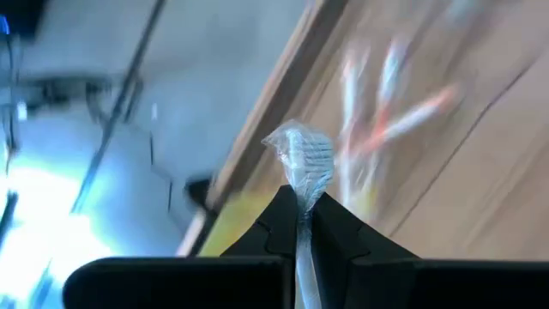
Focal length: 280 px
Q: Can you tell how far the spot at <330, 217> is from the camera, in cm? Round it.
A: 8 cm
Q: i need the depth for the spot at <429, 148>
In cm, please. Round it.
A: 30 cm
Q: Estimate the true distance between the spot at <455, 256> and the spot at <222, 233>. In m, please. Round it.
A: 0.26 m
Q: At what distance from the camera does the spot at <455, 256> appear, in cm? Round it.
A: 29 cm
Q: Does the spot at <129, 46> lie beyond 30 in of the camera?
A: yes
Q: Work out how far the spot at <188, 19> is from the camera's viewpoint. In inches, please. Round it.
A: 54 in
